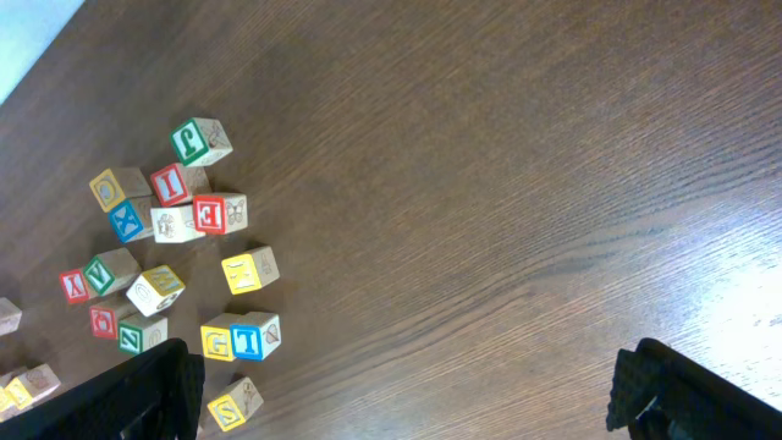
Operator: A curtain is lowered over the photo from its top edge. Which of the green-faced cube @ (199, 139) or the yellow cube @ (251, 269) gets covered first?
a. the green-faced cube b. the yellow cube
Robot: a.
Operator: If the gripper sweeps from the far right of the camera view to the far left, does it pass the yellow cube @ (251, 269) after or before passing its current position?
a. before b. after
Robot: b.
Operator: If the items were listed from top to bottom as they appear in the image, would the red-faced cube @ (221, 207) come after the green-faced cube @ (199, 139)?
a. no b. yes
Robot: b.
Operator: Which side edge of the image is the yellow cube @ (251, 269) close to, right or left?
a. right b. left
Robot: b.
